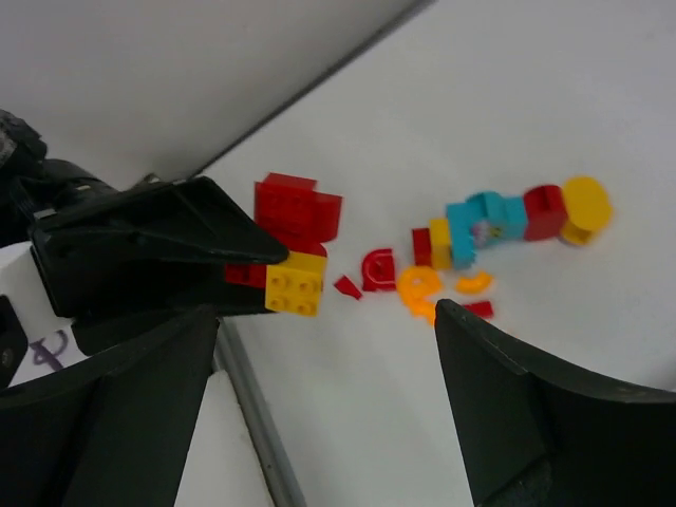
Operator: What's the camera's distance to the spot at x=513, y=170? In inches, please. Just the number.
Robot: 19.4
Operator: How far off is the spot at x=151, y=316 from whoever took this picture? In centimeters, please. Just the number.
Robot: 24.7
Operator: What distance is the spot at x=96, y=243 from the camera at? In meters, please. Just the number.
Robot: 0.213
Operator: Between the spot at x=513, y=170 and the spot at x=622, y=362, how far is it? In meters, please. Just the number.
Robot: 0.236
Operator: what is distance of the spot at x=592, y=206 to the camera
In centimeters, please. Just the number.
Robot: 40.1
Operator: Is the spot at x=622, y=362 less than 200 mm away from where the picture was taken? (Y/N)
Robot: N
